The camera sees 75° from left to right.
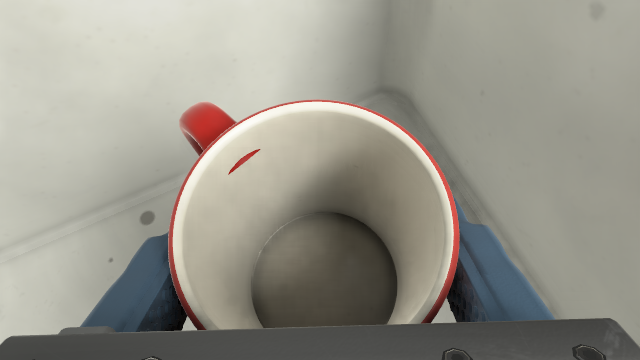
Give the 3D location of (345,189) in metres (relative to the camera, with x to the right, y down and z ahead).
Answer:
(0.011, 0.004, 0.179)

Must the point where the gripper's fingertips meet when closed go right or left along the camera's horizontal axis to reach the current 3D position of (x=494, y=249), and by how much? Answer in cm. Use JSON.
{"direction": "right", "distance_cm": 5.0}

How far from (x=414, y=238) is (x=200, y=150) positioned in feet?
0.307

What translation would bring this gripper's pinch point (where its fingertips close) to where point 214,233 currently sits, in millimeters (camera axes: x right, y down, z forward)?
(-35, 4, -22)

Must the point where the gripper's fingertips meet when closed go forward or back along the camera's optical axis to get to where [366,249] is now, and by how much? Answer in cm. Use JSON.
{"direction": "forward", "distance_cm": 3.6}

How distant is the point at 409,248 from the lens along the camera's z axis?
0.524ft

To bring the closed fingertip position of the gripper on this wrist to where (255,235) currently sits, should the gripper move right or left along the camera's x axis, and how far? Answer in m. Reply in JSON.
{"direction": "left", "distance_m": 0.028}

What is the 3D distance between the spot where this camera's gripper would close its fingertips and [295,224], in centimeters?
4.5

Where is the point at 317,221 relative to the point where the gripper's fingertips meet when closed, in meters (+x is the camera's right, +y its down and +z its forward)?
(-0.001, 0.007, 0.043)

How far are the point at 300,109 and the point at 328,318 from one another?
103 millimetres

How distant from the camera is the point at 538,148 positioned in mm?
258

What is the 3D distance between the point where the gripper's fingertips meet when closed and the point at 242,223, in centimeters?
3.1

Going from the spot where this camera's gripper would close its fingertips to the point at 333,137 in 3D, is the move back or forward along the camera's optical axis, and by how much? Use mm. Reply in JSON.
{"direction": "back", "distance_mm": 21}

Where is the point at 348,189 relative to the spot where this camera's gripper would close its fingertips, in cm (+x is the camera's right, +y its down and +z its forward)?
(1.3, -1.0, 1.4)

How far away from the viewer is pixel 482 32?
0.264 m

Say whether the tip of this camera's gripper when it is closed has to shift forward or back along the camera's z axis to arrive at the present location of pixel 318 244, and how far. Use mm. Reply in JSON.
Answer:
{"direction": "forward", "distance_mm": 38}

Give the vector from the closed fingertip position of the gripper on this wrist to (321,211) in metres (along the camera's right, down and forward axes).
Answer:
(0.001, 0.002, 0.044)

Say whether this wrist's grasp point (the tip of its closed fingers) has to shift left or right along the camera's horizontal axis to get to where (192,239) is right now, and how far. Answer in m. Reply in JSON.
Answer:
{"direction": "left", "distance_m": 0.037}

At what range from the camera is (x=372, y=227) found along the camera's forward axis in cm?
20.0

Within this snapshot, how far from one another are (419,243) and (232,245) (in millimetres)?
71
